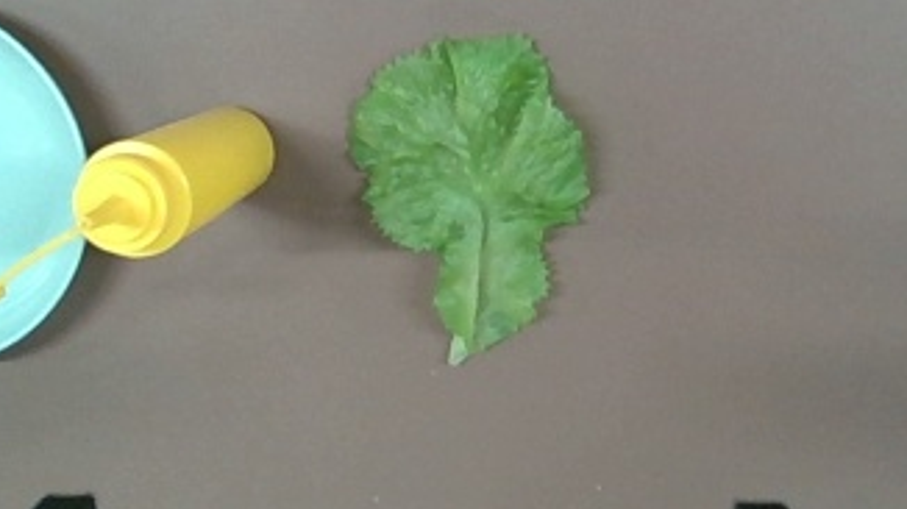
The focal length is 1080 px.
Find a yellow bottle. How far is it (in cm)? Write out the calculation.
Position in the image: (159, 184)
Endpoints: (156, 128), (191, 231)
Apparent size = √((191 - 156)² + (231 - 128)²) = 109 px
Real size ≈ 4.6 cm
Distance from the camera = focal length × real size / apparent size = 1080 × 4.6 / 109 = 45.6 cm
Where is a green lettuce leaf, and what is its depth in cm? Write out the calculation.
Position in the image: (463, 143)
Endpoints: (415, 50), (541, 301)
Apparent size = √((541 - 415)² + (301 - 50)²) = 281 px
Real size ≈ 14.4 cm
Distance from the camera = focal length × real size / apparent size = 1080 × 14.4 / 281 = 55.3 cm
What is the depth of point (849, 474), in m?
0.57
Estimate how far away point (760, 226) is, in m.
0.55
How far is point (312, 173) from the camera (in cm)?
56.7
